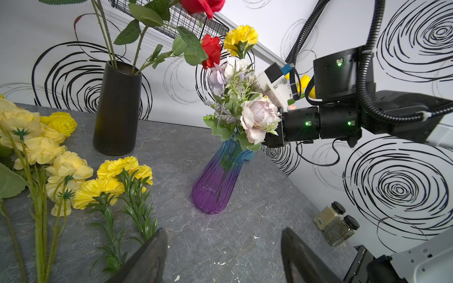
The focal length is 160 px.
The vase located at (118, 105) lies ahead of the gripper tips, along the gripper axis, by 11.7 in.
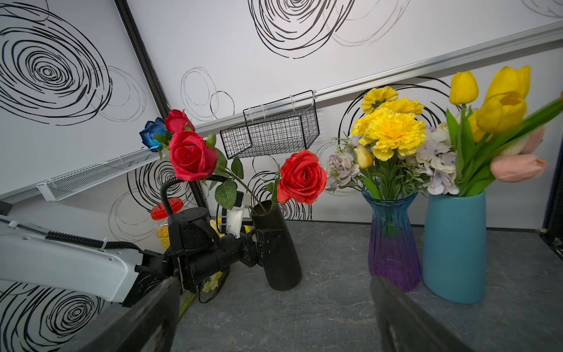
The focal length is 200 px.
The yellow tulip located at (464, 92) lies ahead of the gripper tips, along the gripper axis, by 10.0 in.
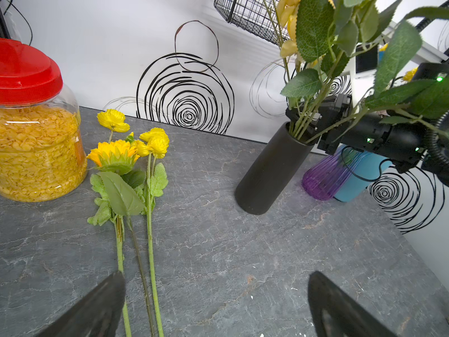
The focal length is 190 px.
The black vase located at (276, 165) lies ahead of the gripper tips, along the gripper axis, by 10.6 in.
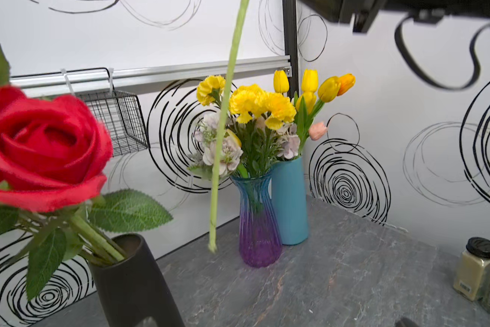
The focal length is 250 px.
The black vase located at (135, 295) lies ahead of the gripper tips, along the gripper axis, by 6.9 in.
